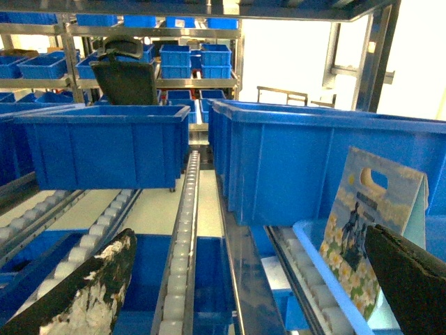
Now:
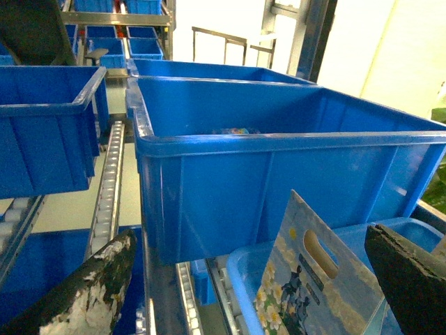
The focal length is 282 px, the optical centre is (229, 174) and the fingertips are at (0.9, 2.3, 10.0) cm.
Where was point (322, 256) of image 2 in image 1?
[375, 186]
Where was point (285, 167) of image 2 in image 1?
[343, 142]
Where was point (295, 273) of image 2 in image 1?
[354, 210]
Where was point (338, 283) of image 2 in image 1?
[388, 193]
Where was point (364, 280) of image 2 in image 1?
[407, 177]
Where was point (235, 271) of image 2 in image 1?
[301, 231]
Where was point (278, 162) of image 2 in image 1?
[337, 137]
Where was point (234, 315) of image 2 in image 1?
[299, 268]
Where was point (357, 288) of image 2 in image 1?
[402, 186]
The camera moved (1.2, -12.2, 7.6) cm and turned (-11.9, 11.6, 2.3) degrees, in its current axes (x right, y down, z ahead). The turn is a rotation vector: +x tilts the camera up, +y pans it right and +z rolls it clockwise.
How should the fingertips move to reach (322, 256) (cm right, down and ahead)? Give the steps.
In image 1: (375, 186)
Lens distortion: small
With the camera's turn undone = (375, 186) rotated by (11.9, -11.6, -2.3) degrees = (309, 124)
Parallax in y = 124 − 256 = -132 px
Pixels from centre = 124 − 174 = -50 px
Depth = (focal length × move down − pixels from centre × move ahead) ÷ parallax = (282 × (-12.2) − (-50) × 7.6) ÷ (-132) = (-3440.4 − (-380)) ÷ (-132) = -3060.4 ÷ (-132) = 23.2 cm
Right of the camera = (x − centre x) × depth ÷ focal length = (322 − 229) × 23.2 ÷ 282 = 7.7 cm
Down from the camera = (y − centre y) × depth ÷ focal length = (256 − 174) × 23.2 ÷ 282 = 6.7 cm
Offset = (right, down, depth) − fingertips = (7.7, 6.7, 23.2) − (0.9, 2.3, 10.0) = (6.8, 4.4, 13.2) cm
Between the fingers? no
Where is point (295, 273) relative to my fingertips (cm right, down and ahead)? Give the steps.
In image 1: (354, 210)
Lens distortion: small
With the camera's turn undone = (354, 210) rotated by (11.9, -11.6, -2.3) degrees = (290, 147)
Parallax in y = 147 − 273 = -126 px
Pixels from centre = 147 − 174 = -27 px
Depth = (focal length × move down − pixels from centre × move ahead) ÷ parallax = (282 × (-12.2) − (-27) × 7.6) ÷ (-126) = (-3440.4 − (-205.2)) ÷ (-126) = -3235.2 ÷ (-126) = 25.7 cm
Right of the camera = (x − centre x) × depth ÷ focal length = (295 − 229) × 25.7 ÷ 282 = 6.0 cm
Down from the camera = (y − centre y) × depth ÷ focal length = (273 − 174) × 25.7 ÷ 282 = 9.0 cm
Offset = (right, down, depth) − fingertips = (6.0, 9.0, 25.7) − (0.9, 2.3, 10.0) = (5.1, 6.7, 15.7) cm
Between the fingers? no
